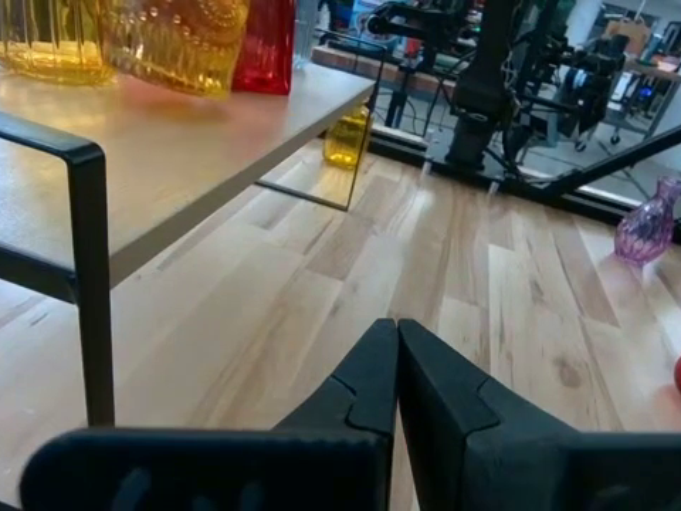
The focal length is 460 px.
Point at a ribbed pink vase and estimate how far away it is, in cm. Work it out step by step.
Location: (644, 232)
Endpoints: (639, 207), (672, 237)
Size in the image = sqrt((672 - 639)**2 + (237 - 207)**2) = 45 px
Physical size ~ 5.2 cm
Distance = focal length * physical size / size in the image = 460 * 5.2 / 45 = 53.2 cm
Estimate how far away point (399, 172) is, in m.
0.69
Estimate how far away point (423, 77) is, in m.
1.74
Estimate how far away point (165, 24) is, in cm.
22.0
